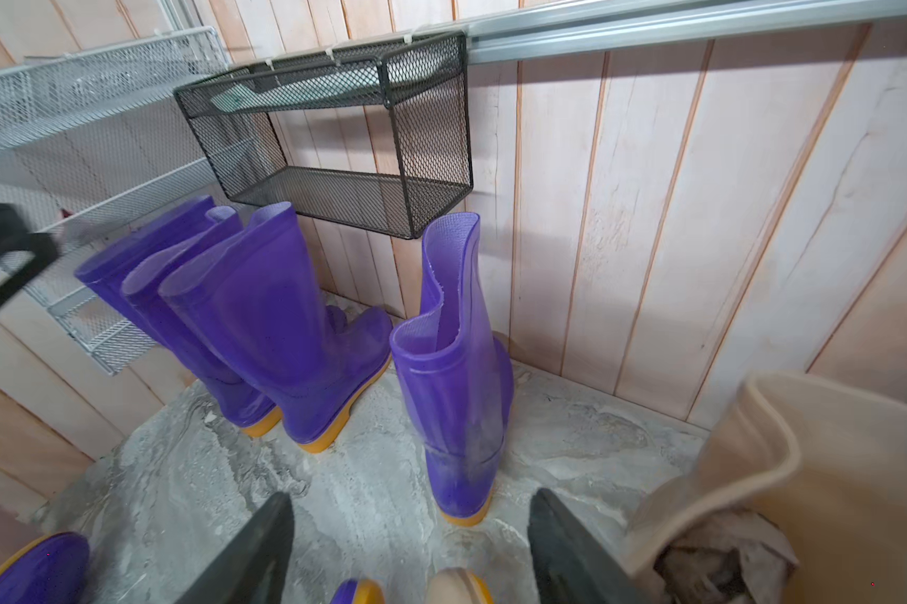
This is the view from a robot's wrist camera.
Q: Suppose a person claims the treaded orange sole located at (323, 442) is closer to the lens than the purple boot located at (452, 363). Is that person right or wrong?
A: wrong
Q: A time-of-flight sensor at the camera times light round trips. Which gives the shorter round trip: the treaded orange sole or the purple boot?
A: the purple boot
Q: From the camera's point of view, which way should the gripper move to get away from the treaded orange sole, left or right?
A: right
